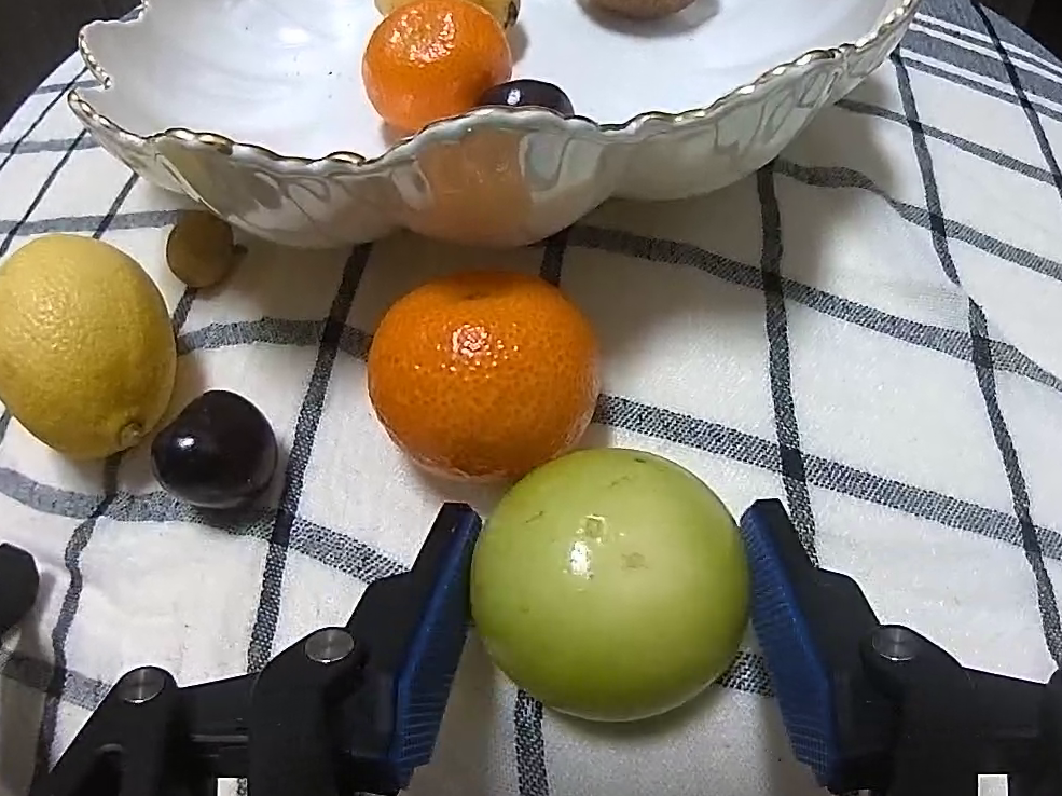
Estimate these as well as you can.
Operator: Measure how far the dark cherry @ (212,455) and the tangerine @ (482,367) are from each other. Tell me briefly.
Robot: Approximately 0.064 metres.
Operator: Tell me the distance from the camera to the dark cherry @ (212,455). Tell me briefly.
Robot: Roughly 0.122 metres from the viewpoint.
Operator: will need to grip the tangerine @ (482,367), how wide is it
Tell me briefly.
Robot: Just about 0.046 metres.
Operator: distance camera the tangerine @ (482,367)
Tell me briefly.
Robot: The camera is 0.121 metres from the tangerine @ (482,367).
Operator: How far is the white scalloped bowl from where the picture was taken? Tell me briefly.
Robot: About 0.229 metres.
